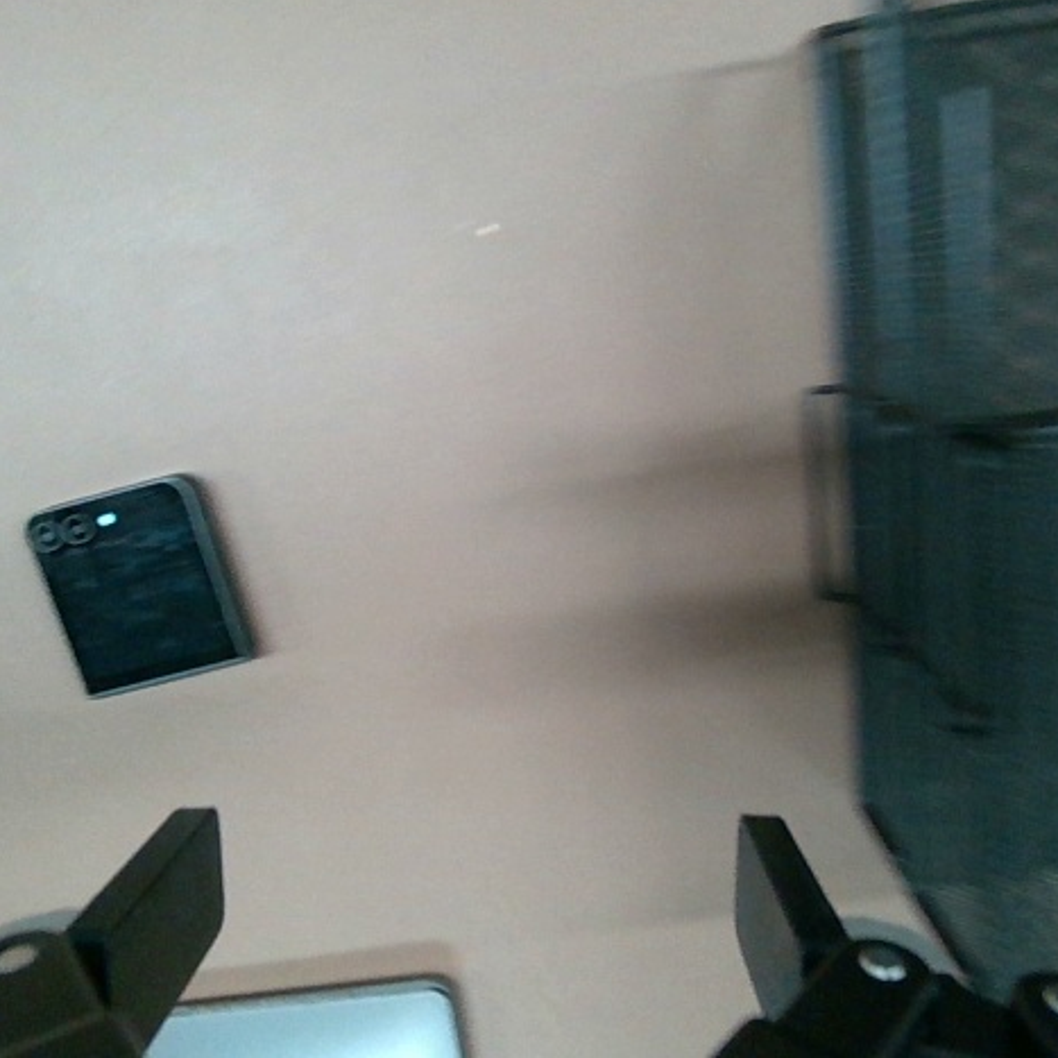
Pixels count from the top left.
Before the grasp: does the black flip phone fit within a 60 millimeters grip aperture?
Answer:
No.
